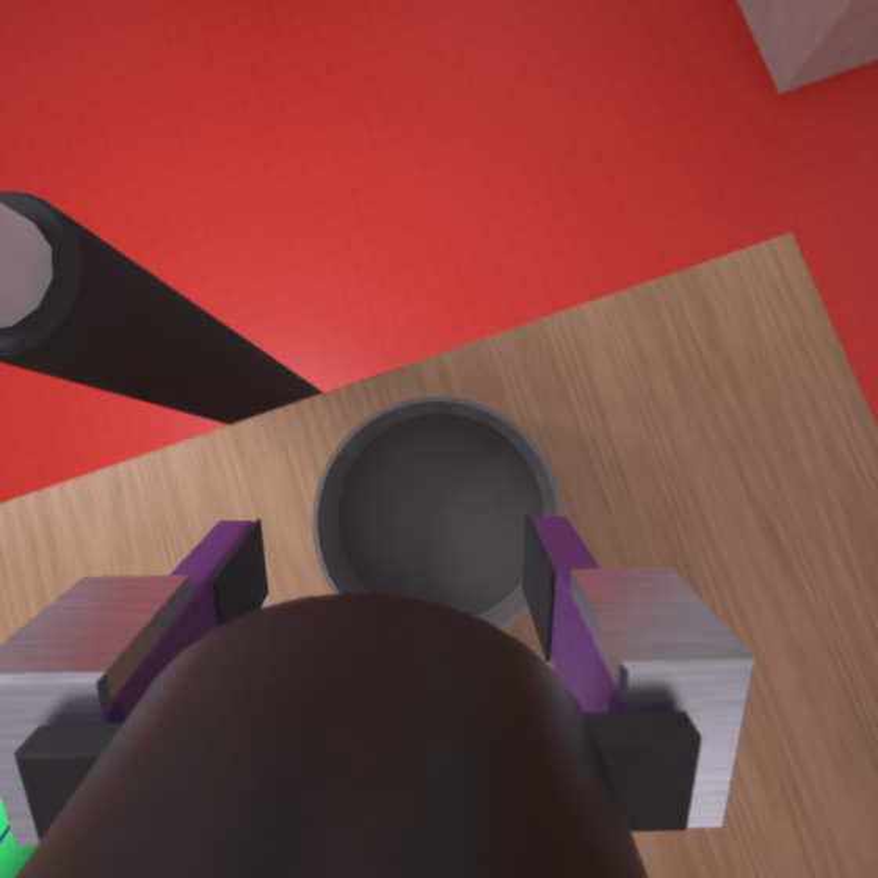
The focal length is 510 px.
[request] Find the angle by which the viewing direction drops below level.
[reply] 84 degrees.
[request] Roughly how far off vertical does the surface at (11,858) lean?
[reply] 70 degrees.
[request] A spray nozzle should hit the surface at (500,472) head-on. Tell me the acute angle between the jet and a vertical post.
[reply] 0 degrees.
